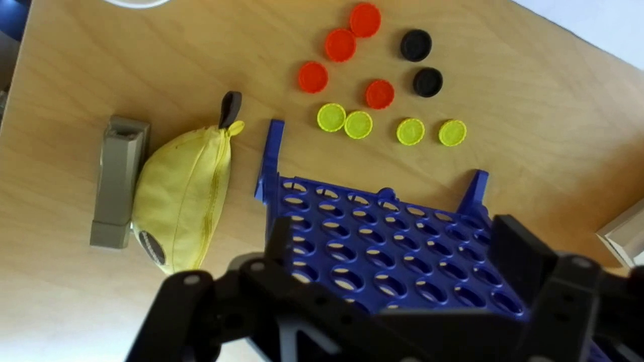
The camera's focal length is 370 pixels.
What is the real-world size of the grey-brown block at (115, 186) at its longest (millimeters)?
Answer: Probably 140 millimetres.
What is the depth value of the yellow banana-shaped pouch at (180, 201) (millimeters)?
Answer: I'd estimate 396 millimetres.
